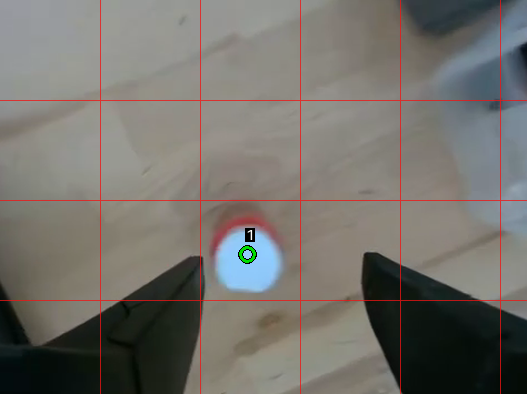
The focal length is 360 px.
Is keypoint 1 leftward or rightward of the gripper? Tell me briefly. From the hand's current position, keypoint 1 is to the left.
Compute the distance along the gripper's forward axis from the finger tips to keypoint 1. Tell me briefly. Looking down the gripper's axis, the fingertips are behind keypoint 1 by 4.0 cm.
